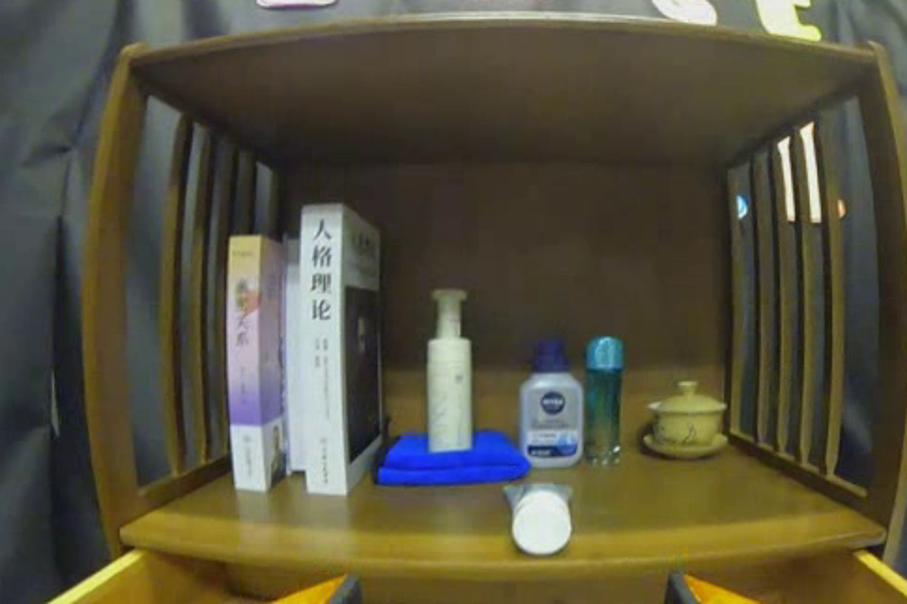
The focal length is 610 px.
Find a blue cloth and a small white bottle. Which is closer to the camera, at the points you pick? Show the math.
Blue cloth: pixel (412, 466), depth ≈ 52.0 cm
Small white bottle: pixel (554, 391), depth ≈ 58.2 cm
Depths: 52.0 < 58.2
Closer: blue cloth
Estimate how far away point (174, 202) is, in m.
0.437
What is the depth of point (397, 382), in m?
0.686
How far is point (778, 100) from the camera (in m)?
0.446
